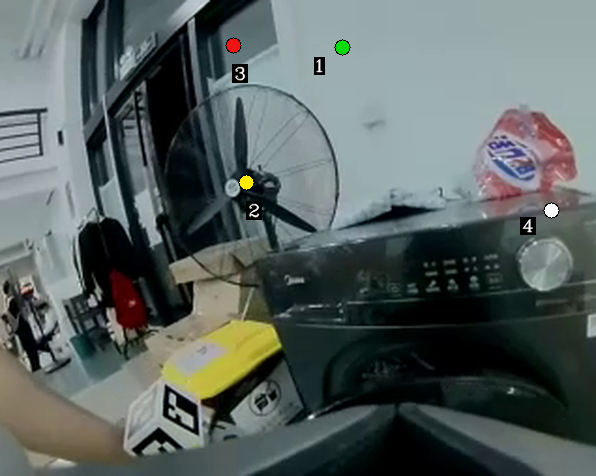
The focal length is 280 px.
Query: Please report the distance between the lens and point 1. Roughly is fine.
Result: 45 in
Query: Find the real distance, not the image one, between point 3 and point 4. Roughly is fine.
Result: 96 in
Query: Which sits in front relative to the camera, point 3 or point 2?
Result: point 2
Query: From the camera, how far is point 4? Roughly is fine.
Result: 9 in
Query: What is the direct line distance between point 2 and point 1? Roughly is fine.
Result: 28 in
